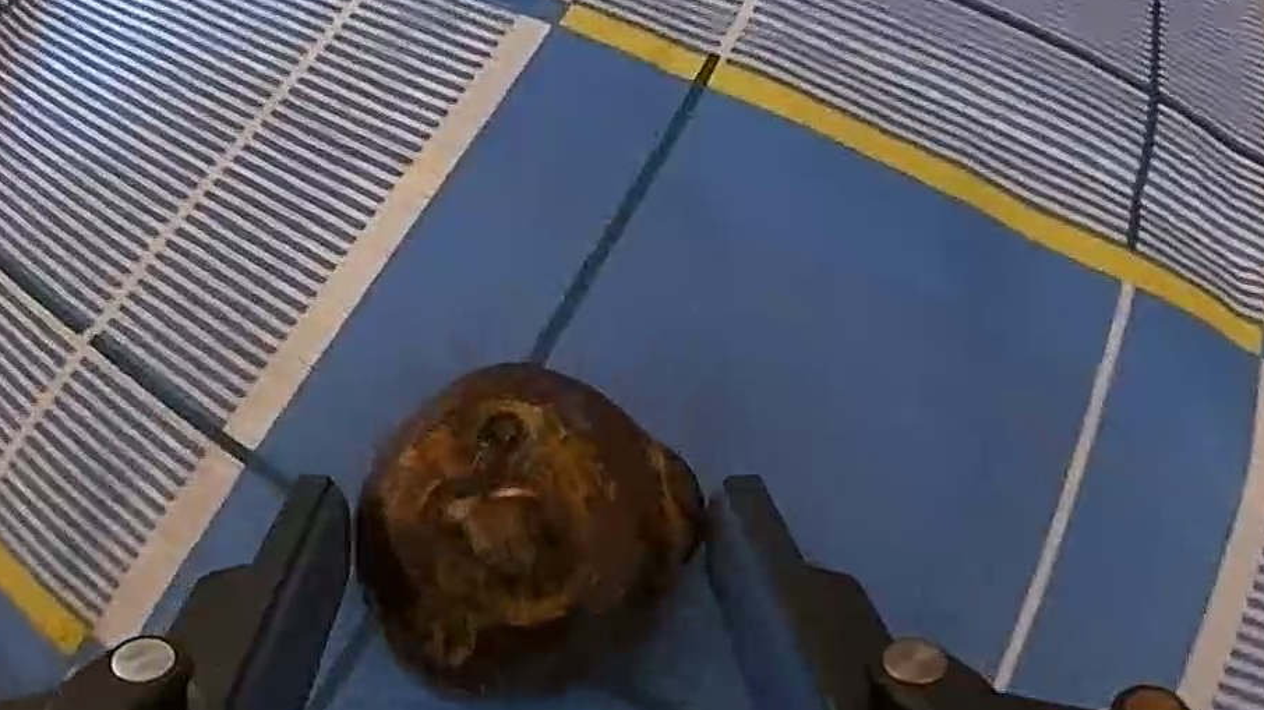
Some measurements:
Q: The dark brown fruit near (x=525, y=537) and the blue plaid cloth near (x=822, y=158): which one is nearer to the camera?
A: the dark brown fruit
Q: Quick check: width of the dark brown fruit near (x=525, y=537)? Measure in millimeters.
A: roughly 44 mm
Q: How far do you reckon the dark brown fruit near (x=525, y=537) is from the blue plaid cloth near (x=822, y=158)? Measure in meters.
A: roughly 0.092 m
